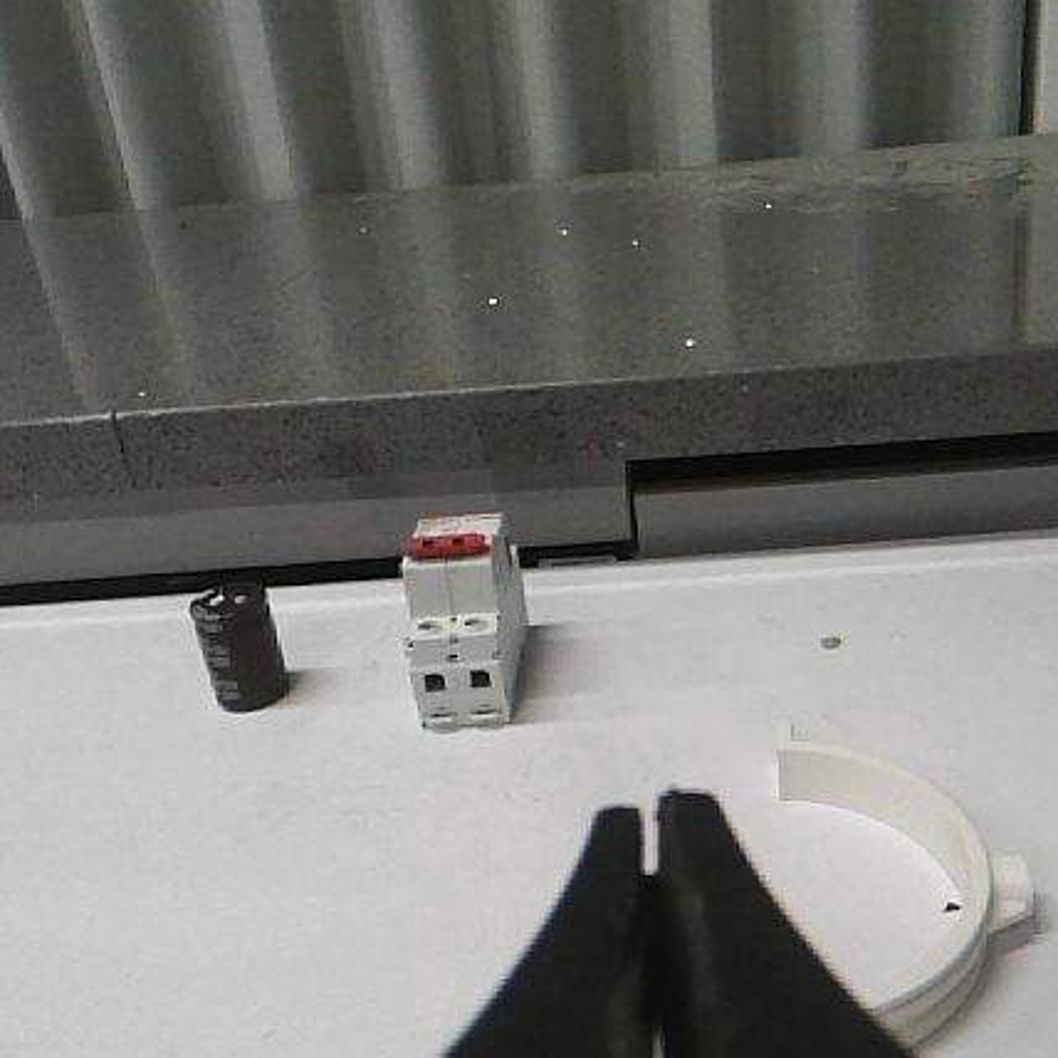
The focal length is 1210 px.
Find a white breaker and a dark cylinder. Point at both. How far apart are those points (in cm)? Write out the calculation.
White breaker: pixel (463, 567), depth ≈ 46.3 cm
Dark cylinder: pixel (243, 658), depth ≈ 49.4 cm
Difference across the image ≈ 10.0 cm
Depth difference = 49.4 - 46.3 = 3.1 cm
Straight-line distance = √(difference across the image² + depth difference²) = √(10.0² + 3.1²) = 10.5 cm
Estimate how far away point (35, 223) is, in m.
1.07
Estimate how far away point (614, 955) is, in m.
0.09
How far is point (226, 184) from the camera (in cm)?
112.0
